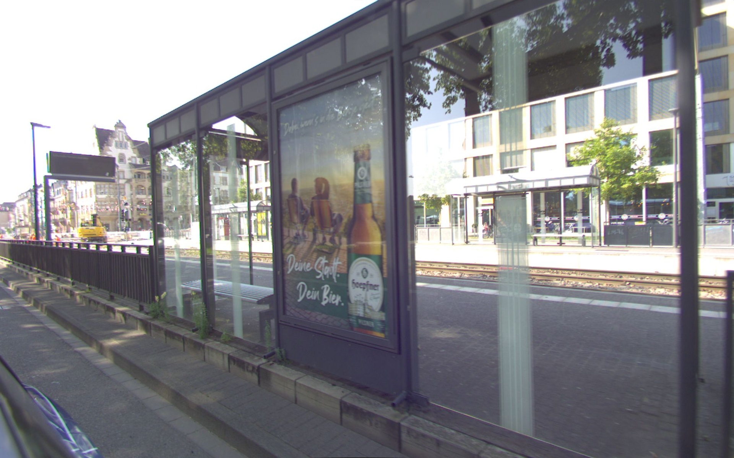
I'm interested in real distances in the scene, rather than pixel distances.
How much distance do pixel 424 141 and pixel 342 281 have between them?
16.5 ft

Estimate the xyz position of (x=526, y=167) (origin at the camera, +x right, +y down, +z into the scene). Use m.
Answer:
(0.83, -0.30, 1.92)

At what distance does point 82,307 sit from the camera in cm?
699

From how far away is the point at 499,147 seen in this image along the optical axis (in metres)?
1.94

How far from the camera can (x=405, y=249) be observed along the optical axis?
90.8 inches

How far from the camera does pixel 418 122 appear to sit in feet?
7.24

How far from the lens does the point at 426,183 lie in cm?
215

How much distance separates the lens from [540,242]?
1880 mm

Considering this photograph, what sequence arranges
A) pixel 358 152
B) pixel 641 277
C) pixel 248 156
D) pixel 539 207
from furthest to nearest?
pixel 641 277 → pixel 248 156 → pixel 358 152 → pixel 539 207

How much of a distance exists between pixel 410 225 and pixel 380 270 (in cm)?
1055

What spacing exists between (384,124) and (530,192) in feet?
3.36

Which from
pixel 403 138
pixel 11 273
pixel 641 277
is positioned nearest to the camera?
pixel 403 138

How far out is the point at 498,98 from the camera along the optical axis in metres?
1.95

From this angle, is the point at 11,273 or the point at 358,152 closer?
the point at 358,152

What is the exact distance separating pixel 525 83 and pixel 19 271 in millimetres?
16393

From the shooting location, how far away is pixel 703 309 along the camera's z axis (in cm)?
403

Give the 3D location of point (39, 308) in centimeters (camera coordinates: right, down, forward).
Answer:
(-625, 153, 740)

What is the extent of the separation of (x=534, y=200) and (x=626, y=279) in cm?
843

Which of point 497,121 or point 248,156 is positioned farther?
point 248,156

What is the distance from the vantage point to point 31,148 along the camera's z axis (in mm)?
12166

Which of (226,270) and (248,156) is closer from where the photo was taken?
(248,156)

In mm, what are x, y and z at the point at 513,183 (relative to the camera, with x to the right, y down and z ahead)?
(761, -215, 1910)

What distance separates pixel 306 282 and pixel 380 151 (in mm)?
5098
